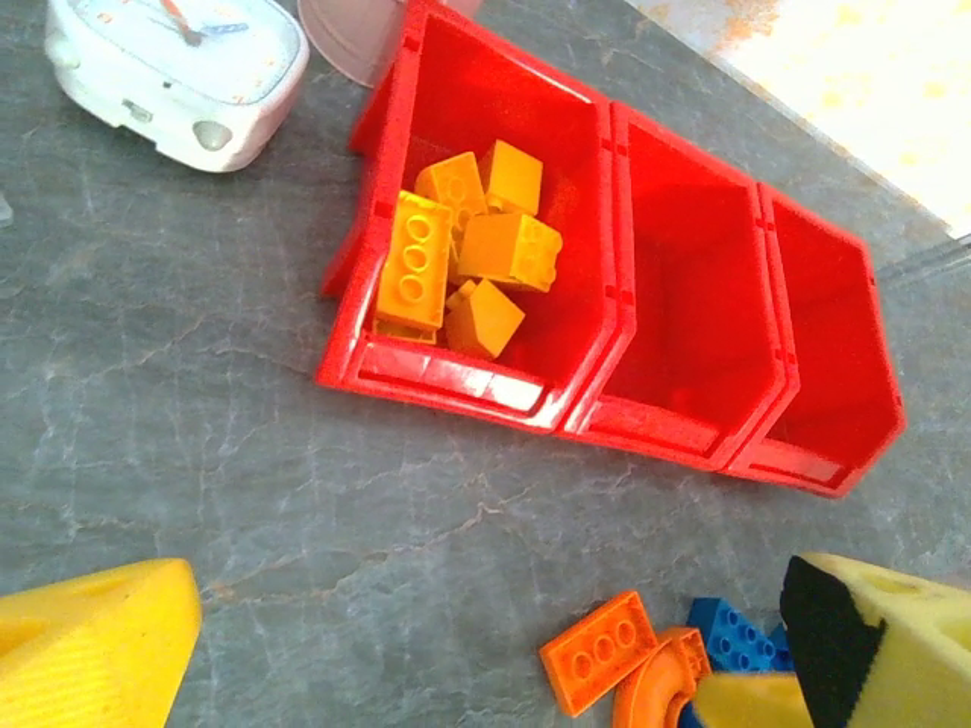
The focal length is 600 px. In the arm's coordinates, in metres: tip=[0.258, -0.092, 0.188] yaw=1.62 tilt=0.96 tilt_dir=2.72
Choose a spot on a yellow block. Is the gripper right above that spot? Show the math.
Yellow block: pixel (510, 251)
Going straight down, the gripper lands at: (251, 592)
Gap right in the picture ≈ 0.090 m
Gap up in the picture ≈ 0.154 m
Picture right, in the arm's axes = (cos(yaw), sin(yaw)) = (cos(1.62), sin(1.62)) = (-0.049, 0.999)
Picture up, in the arm's axes = (-sin(yaw), cos(yaw)) = (-0.999, -0.049)
Move = gap right × picture right + gap up × picture up = 0.090 × (-0.049, 0.999) + 0.154 × (-0.999, -0.049) = (-0.158, 0.082) m
New position = tip + move = (0.258, -0.092) + (-0.158, 0.082) = (0.100, -0.010) m
Length of the move = √((-0.158)² + 0.082²) = 0.178 m
Lined up (within 0.02 m)? 0.178 ≥ 0.02, so no
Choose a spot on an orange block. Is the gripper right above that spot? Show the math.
Orange block: pixel (612, 640)
Going straight down, the gripper lands at: (251, 592)
Gap right in the picture ≈ 0.173 m
Gap up in the picture ≈ -0.024 m
Picture right, in the arm's axes = (cos(yaw), sin(yaw)) = (cos(1.62), sin(1.62)) = (-0.049, 0.999)
Picture up, in the arm's axes = (-sin(yaw), cos(yaw)) = (-0.999, -0.049)
Move = gap right × picture right + gap up × picture up = 0.173 × (-0.049, 0.999) + (-0.024) × (-0.999, -0.049) = (0.015, 0.174) m
New position = tip + move = (0.258, -0.092) + (0.015, 0.174) = (0.273, 0.082) m
Length of the move = √(0.015² + 0.174²) = 0.175 m
Lined up (within 0.02 m)? 0.175 ≥ 0.02, so no
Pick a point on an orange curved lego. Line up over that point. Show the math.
Orange curved lego: pixel (659, 689)
Going straight down, the gripper lands at: (251, 592)
Gap right in the picture ≈ 0.203 m
Gap up in the picture ≈ -0.048 m
Picture right, in the arm's axes = (cos(yaw), sin(yaw)) = (cos(1.62), sin(1.62)) = (-0.049, 0.999)
Picture up, in the arm's axes = (-sin(yaw), cos(yaw)) = (-0.999, -0.049)
Move = gap right × picture right + gap up × picture up = 0.203 × (-0.049, 0.999) + (-0.048) × (-0.999, -0.049) = (0.038, 0.205) m
New position = tip + move = (0.258, -0.092) + (0.038, 0.205) = (0.296, 0.113) m
Length of the move = √(0.038² + 0.205²) = 0.208 m
Lined up already (within 0.02 m)? 0.208 ≥ 0.02, so no
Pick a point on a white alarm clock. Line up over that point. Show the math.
White alarm clock: pixel (197, 75)
Going straight down, the gripper lands at: (251, 592)
Gap right in the picture ≈ -0.056 m
Gap up in the picture ≈ 0.205 m
Picture right, in the arm's axes = (cos(yaw), sin(yaw)) = (cos(1.62), sin(1.62)) = (-0.049, 0.999)
Picture up, in the arm's axes = (-sin(yaw), cos(yaw)) = (-0.999, -0.049)
Move = gap right × picture right + gap up × picture up = -0.056 × (-0.049, 0.999) + 0.205 × (-0.999, -0.049) = (-0.202, -0.066) m
New position = tip + move = (0.258, -0.092) + (-0.202, -0.066) = (0.056, -0.158) m
Length of the move = √((-0.202)² + (-0.066)²) = 0.213 m
Lined up already (within 0.02 m)? 0.213 ≥ 0.02, so no
